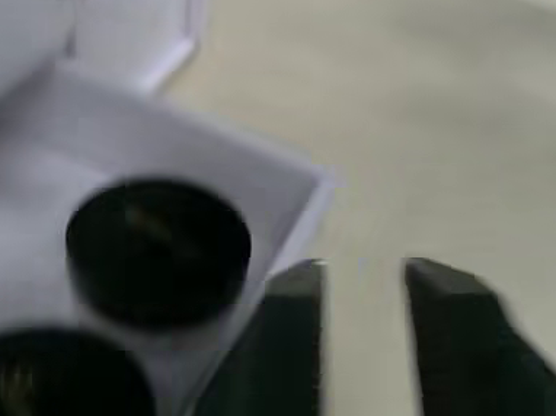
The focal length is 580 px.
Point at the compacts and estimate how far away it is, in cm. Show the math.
Position in the image: (157, 249)
Edge pixels: (69, 256), (249, 256)
Size in pixels = 249 - 69 = 180 px
Actual size ≈ 4.8 cm
Distance from the camera = focal length · actual size / size in pixels = 580 · 4.8 / 180 = 15.5 cm
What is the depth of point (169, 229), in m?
0.162
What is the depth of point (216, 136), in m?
0.192
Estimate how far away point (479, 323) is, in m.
0.074
